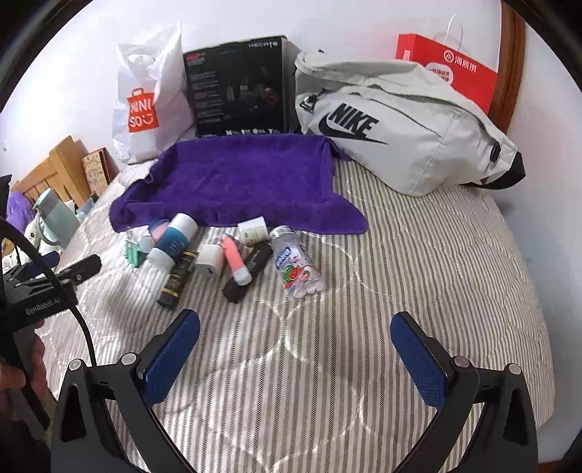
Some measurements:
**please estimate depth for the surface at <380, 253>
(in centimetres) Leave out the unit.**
25.6

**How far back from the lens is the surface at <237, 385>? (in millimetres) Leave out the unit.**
168

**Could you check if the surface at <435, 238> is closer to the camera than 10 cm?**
No.

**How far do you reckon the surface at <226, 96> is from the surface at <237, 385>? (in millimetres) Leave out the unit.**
486

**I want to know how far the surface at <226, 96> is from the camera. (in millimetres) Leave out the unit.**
369

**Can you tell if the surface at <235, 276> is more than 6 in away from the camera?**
Yes.

